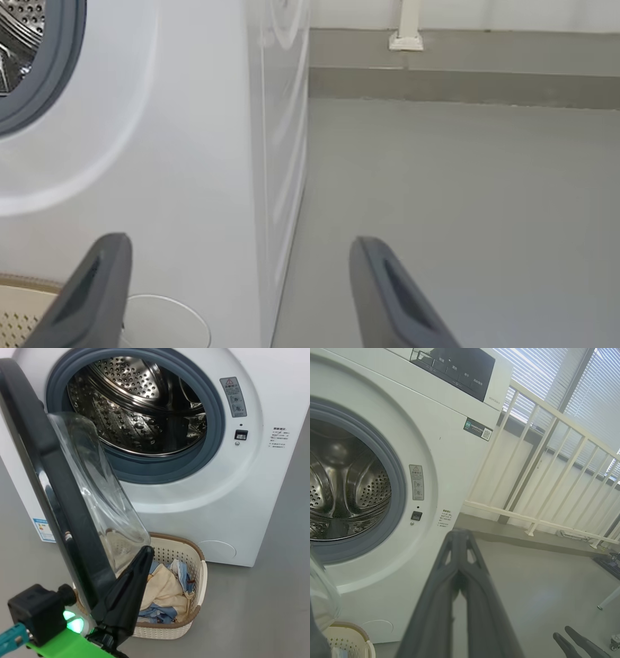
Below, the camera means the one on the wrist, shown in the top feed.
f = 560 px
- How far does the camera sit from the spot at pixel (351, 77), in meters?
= 1.164
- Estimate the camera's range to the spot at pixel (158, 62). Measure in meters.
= 0.391
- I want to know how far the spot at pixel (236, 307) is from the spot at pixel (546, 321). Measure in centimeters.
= 38.3
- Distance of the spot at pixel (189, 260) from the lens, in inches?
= 19.6
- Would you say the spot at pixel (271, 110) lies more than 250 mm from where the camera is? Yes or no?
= Yes.
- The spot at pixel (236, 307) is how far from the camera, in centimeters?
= 52.4
